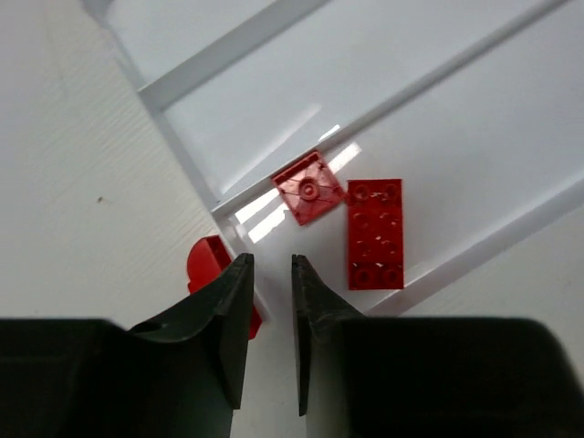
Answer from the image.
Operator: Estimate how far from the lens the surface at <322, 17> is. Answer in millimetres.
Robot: about 224 millimetres
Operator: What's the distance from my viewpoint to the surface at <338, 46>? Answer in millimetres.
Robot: about 223 millimetres
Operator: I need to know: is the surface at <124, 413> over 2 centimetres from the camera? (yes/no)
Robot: yes
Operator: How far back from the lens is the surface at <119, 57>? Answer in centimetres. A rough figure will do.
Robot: about 23 centimetres
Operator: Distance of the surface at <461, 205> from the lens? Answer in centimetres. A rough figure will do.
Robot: about 22 centimetres
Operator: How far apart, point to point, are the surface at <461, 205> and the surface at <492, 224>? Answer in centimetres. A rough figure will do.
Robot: about 2 centimetres
